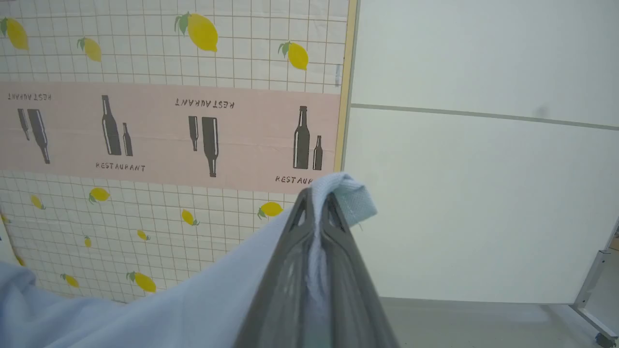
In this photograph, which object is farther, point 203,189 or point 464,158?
point 464,158

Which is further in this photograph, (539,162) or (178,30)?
(539,162)

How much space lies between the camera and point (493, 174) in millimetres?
881

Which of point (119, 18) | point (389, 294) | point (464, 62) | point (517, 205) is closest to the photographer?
point (119, 18)

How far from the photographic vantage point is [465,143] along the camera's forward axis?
0.86 metres

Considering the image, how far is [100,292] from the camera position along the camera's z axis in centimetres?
93.2

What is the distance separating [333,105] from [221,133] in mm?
345

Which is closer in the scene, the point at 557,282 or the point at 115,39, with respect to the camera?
the point at 115,39

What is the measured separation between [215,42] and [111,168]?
53.4 centimetres

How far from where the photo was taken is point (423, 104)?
0.83 meters

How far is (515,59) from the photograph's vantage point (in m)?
0.77

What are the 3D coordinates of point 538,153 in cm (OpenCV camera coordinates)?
(83.8, -7.1, 85.1)

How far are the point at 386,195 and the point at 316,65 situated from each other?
0.55m

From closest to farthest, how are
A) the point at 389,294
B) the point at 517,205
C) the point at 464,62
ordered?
the point at 464,62, the point at 517,205, the point at 389,294

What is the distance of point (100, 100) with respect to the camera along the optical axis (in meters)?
0.70

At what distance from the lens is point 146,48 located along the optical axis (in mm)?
656

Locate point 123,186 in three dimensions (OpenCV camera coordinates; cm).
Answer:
(-62.4, 4.4, 78.3)

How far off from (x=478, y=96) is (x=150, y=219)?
1.21m

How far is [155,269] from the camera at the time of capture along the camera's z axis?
0.88 metres

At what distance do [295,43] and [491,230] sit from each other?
1.01 meters

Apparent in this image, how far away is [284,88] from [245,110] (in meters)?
0.13

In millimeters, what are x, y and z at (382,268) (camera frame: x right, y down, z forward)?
(312, 407, 1023)

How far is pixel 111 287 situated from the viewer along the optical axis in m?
0.93
